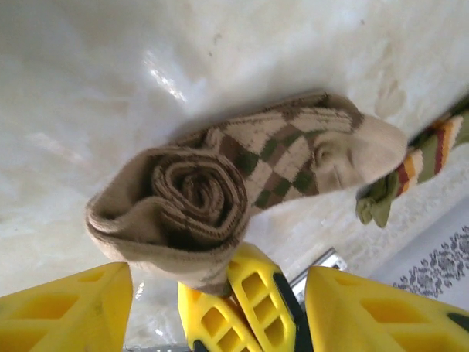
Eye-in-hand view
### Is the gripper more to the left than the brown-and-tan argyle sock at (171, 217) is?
No.

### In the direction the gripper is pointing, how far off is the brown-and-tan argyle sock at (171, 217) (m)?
0.015 m.

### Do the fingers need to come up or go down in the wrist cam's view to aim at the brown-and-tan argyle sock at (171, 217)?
Up.

